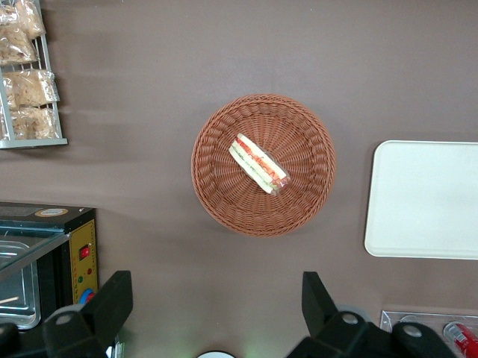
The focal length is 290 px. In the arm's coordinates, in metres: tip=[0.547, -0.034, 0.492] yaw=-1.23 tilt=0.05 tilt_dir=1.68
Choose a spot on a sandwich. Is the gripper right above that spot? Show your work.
Sandwich: pixel (258, 163)
Going straight down, the gripper lands at: (245, 173)
Gap right in the picture ≈ 0.027 m
Gap up in the picture ≈ 0.028 m
Picture right, in the arm's axes = (cos(yaw), sin(yaw)) = (cos(-1.23), sin(-1.23)) = (0.334, -0.942)
Picture up, in the arm's axes = (-sin(yaw), cos(yaw)) = (0.942, 0.334)
Move = gap right × picture right + gap up × picture up = 0.027 × (0.334, -0.942) + 0.028 × (0.942, 0.334) = (0.035, -0.016) m
Goal = tip + move = (0.547, -0.034) + (0.035, -0.016) = (0.582, -0.050) m
Distance to move = √(0.035² + (-0.016)²) = 0.038 m
Lined up (within 0.02 m)? 0.038 ≥ 0.02, so no
